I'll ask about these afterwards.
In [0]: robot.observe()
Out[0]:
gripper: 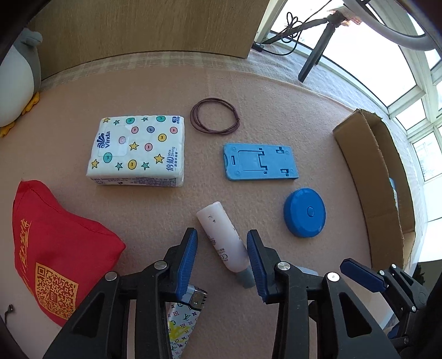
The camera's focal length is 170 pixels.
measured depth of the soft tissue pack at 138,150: 10.7 centimeters
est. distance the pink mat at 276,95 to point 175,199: 19.6 centimeters
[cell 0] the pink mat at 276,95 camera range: 20.8 centimeters
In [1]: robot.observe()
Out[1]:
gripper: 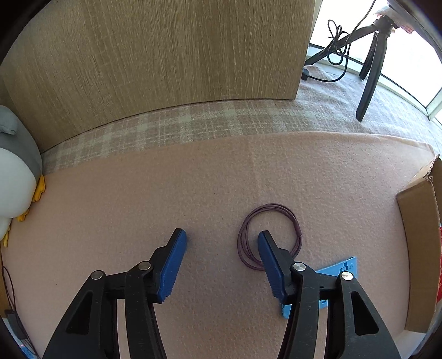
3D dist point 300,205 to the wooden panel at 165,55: 18.2 centimeters
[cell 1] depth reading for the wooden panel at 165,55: 11.5 centimeters
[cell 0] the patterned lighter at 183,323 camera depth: 9.5 centimeters
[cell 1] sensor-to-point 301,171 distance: 14.3 centimeters
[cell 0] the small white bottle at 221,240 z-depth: 11.6 centimeters
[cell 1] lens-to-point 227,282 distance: 11.3 centimeters
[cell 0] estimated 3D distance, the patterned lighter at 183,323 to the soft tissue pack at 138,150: 13.2 centimeters
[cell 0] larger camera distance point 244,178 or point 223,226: point 244,178
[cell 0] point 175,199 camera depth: 13.2 centimeters
